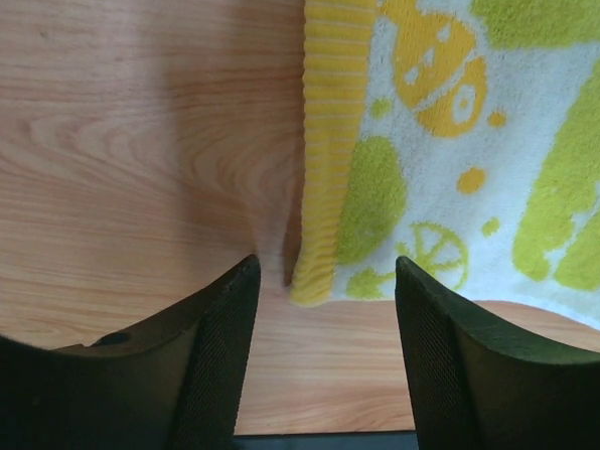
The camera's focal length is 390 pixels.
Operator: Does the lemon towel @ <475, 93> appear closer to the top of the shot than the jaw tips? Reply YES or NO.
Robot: YES.
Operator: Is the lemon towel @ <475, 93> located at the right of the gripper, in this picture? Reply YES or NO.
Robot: YES.
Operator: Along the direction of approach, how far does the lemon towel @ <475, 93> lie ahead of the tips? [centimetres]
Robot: About 2.7 centimetres.
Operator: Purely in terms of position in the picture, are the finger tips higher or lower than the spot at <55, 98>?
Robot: Lower.
